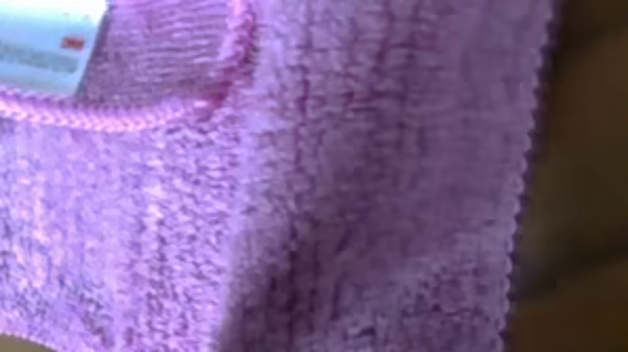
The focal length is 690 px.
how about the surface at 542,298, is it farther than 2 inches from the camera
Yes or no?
Yes
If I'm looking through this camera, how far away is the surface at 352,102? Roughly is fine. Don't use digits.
Four inches
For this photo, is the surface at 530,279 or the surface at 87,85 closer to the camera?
The surface at 530,279
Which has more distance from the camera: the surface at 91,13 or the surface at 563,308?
The surface at 91,13
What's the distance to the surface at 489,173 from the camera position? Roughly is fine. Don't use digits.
Four inches
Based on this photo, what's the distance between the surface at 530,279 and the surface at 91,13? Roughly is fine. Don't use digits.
Four inches
